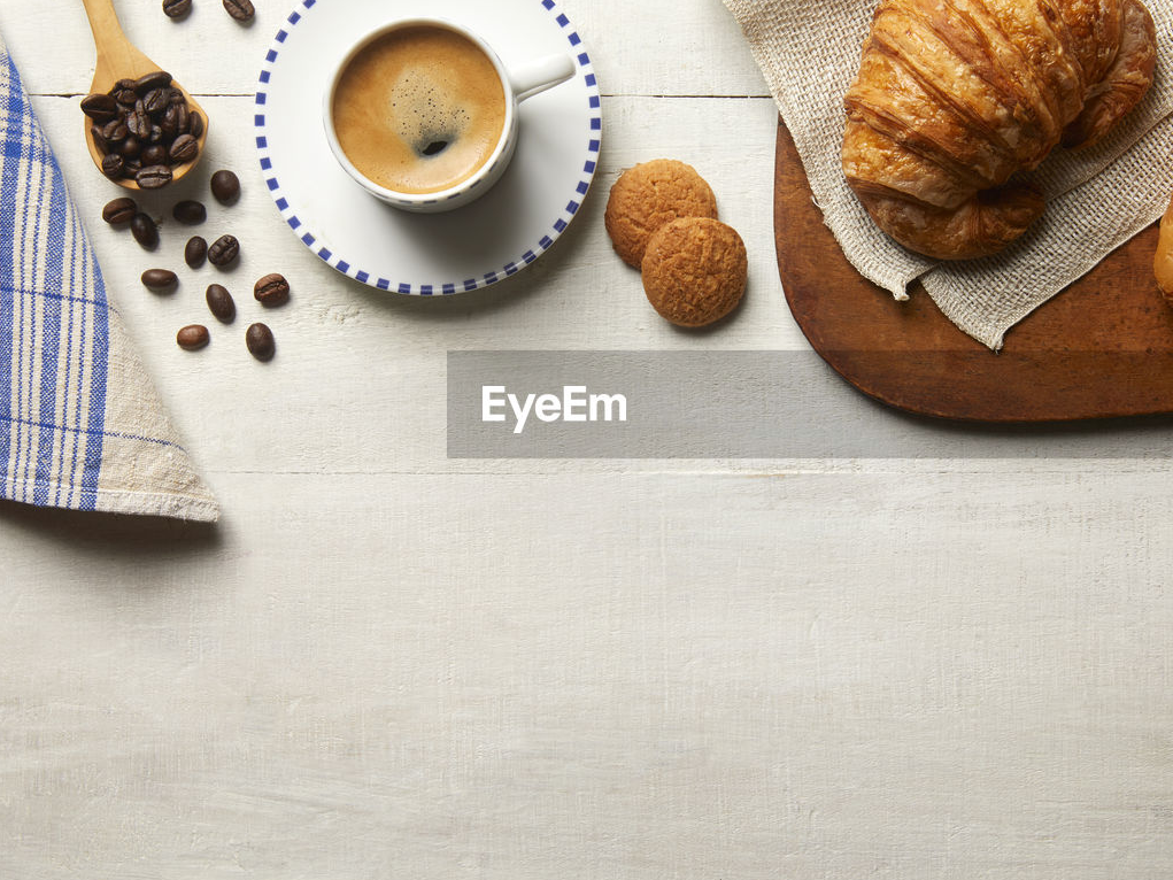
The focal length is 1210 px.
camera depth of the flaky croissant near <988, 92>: 47 centimeters.
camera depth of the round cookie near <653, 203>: 53 centimeters.
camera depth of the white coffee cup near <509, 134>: 48 centimeters.
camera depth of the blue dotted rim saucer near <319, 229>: 52 centimeters.
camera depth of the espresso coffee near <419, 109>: 49 centimeters.
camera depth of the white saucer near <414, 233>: 52 centimeters.
